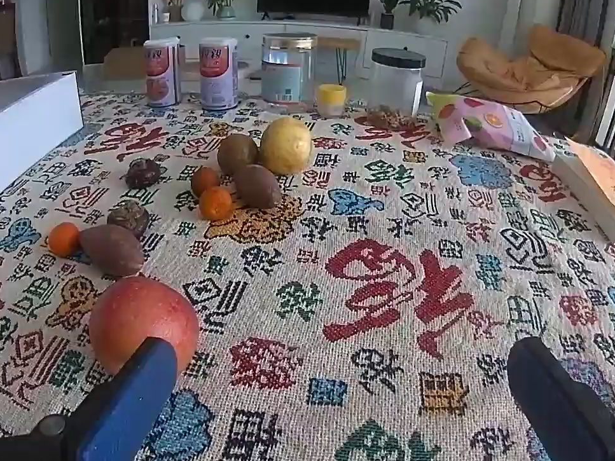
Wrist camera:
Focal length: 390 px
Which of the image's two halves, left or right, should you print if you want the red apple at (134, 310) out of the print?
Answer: right
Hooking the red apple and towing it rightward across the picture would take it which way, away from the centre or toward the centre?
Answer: toward the centre
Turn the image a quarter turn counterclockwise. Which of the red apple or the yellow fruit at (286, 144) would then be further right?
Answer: the red apple
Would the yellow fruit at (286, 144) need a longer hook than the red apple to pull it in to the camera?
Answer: yes
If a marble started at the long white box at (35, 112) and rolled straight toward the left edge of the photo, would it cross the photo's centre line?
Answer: no
